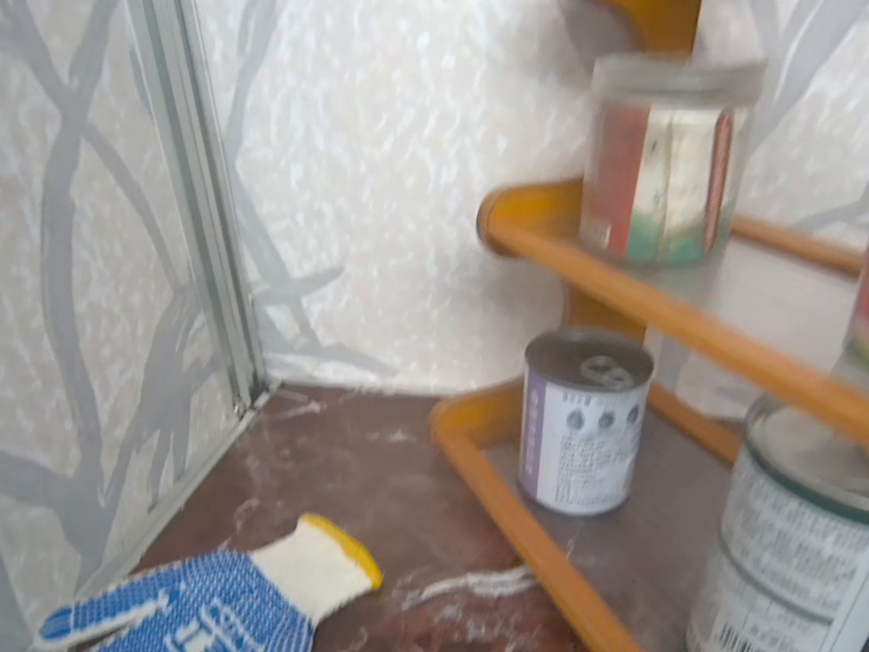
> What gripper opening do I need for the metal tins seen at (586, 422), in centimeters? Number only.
6.8
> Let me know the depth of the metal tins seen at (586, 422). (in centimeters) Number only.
32.5
